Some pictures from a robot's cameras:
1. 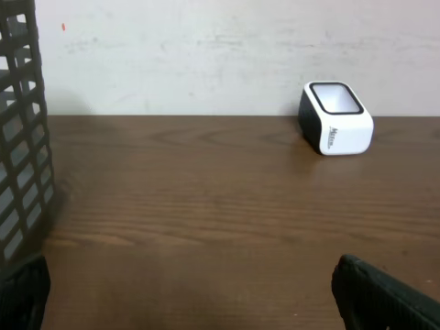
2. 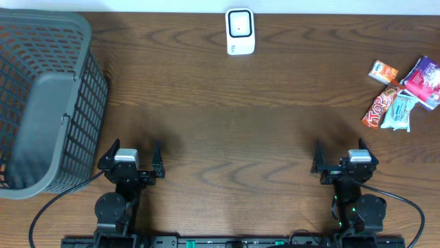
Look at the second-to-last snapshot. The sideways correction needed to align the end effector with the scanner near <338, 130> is 22.4 cm right.
